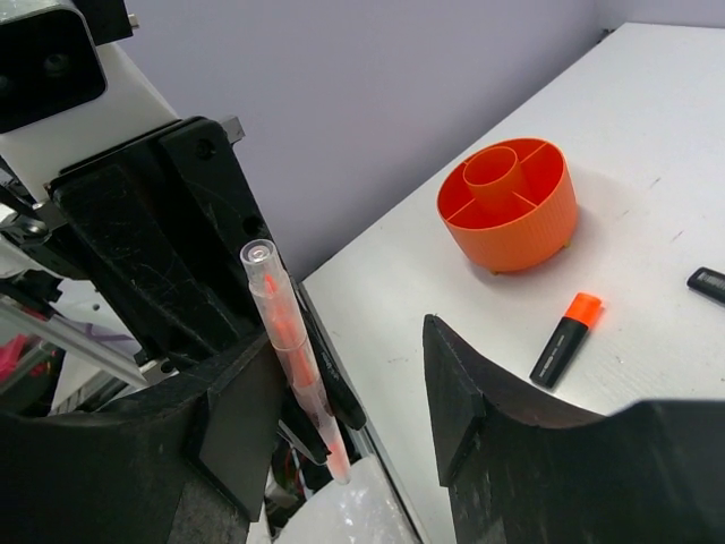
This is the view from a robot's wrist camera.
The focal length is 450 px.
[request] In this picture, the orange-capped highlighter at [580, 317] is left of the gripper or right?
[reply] From what I can see, right.
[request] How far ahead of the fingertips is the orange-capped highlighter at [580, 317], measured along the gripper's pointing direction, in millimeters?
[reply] That'd be 166 millimeters.
